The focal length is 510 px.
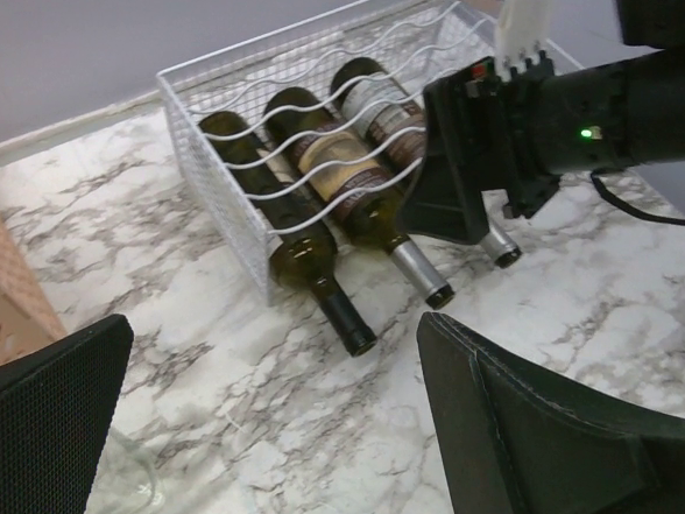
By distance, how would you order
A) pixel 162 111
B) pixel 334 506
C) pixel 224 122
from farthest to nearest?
1. pixel 162 111
2. pixel 224 122
3. pixel 334 506

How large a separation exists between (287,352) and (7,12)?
446 mm

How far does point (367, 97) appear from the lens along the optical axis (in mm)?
573

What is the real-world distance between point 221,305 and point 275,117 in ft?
0.709

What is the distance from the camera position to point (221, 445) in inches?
17.29

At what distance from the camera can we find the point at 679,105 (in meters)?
0.245

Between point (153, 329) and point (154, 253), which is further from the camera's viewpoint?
point (154, 253)

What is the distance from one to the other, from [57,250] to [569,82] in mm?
494

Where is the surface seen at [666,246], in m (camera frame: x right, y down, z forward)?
(0.369, -0.012, 0.607)

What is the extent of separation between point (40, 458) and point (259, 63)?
682mm

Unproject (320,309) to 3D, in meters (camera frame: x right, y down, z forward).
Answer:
(-0.021, 0.049, 0.470)

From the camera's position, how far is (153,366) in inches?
18.34

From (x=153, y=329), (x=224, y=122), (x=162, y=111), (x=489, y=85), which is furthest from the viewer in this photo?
(x=162, y=111)

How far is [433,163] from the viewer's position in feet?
1.073

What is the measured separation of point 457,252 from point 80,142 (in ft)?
1.530

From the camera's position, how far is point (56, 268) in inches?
19.86

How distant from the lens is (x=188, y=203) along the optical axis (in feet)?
1.849

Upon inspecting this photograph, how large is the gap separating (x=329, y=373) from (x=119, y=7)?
1.518 feet

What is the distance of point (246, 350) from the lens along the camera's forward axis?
1.595 ft

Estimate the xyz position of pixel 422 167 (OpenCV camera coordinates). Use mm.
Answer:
(51, -58, 332)

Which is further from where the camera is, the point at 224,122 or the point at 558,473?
the point at 224,122

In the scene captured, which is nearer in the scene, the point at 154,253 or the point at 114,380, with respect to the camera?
the point at 114,380

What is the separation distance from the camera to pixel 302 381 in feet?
1.566
